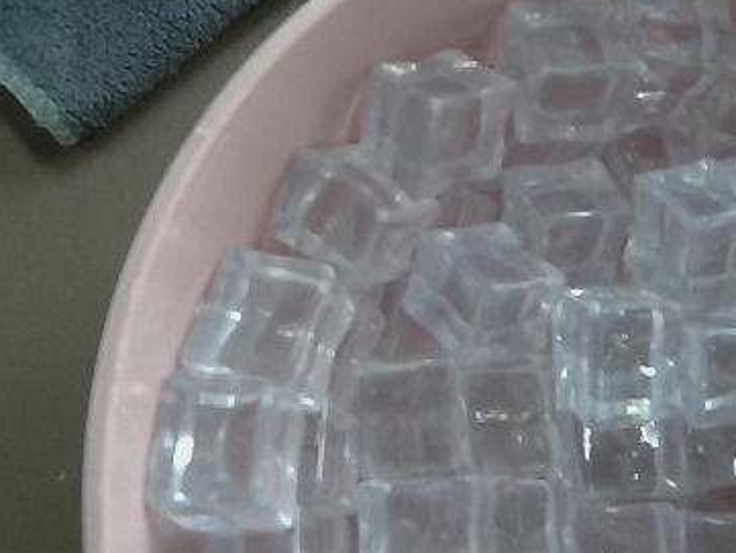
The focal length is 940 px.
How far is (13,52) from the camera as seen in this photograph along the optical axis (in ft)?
0.772

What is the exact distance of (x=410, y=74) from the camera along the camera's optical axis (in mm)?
179

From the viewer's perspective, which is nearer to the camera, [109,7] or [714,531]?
[714,531]

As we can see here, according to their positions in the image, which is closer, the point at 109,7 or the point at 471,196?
the point at 471,196

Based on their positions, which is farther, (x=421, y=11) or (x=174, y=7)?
(x=174, y=7)

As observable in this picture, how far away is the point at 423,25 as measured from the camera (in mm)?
173

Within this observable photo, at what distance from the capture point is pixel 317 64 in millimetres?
160

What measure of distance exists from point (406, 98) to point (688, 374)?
0.077 metres

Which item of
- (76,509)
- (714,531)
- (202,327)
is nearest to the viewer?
(202,327)

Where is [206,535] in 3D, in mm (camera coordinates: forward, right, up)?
(170, -28, -45)

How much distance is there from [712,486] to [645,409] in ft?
0.074

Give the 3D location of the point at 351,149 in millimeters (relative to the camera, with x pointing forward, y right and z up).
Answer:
(181, -3, 24)

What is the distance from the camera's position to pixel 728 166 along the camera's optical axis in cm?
18.5

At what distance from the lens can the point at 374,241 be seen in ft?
0.607

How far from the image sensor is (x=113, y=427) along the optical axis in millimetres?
144

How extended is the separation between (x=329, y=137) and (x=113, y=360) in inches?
2.39

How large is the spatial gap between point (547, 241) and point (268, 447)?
0.069 m

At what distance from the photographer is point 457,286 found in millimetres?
189

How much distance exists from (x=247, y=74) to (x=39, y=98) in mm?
104

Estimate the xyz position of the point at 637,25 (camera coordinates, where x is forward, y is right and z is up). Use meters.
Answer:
(0.184, 0.054, 0.050)

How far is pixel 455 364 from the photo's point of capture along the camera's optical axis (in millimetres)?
187

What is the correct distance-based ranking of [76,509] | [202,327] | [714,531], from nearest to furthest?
[202,327] → [714,531] → [76,509]

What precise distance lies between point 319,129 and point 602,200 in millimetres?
60
